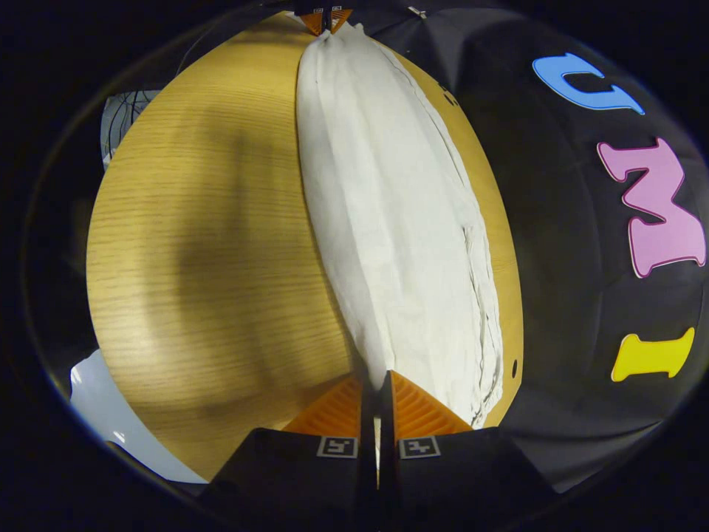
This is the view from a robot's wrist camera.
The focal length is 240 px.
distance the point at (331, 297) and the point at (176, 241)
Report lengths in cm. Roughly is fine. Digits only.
9
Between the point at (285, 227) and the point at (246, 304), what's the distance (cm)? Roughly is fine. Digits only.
5
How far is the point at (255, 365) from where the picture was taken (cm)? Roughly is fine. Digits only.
10
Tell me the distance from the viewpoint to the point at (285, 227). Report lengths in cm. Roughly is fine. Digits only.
13
